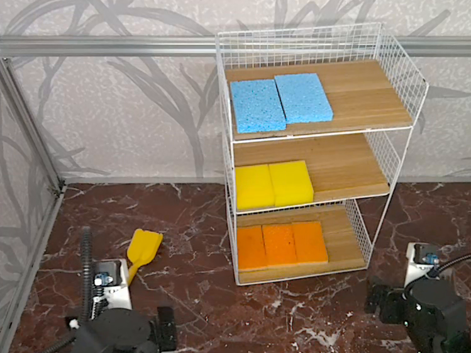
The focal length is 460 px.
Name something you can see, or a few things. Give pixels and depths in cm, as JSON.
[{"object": "beige orange scrub sponge", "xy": [258, 245], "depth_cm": 106.8}, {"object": "white wire wooden shelf", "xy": [319, 121], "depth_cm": 74.4}]
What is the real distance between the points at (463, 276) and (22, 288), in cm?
102.1
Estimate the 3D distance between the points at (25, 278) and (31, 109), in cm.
39.8
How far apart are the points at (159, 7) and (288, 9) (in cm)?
25.9
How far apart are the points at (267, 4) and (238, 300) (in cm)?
61.5
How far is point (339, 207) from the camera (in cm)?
116.7
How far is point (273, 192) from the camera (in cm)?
83.9
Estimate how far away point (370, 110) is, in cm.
76.7
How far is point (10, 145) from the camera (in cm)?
107.1
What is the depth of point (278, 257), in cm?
104.7
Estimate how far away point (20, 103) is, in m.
1.052
